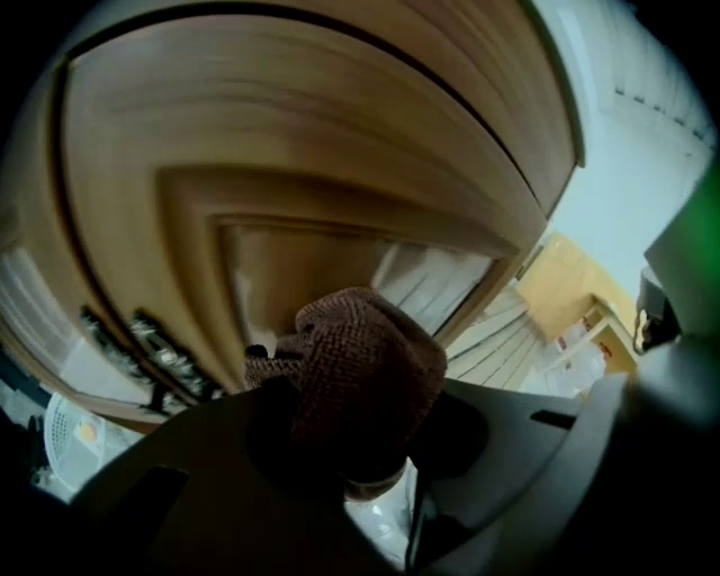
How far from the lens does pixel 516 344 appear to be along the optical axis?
36.91 inches

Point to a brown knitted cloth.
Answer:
(362, 366)

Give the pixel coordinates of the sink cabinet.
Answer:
(281, 190)
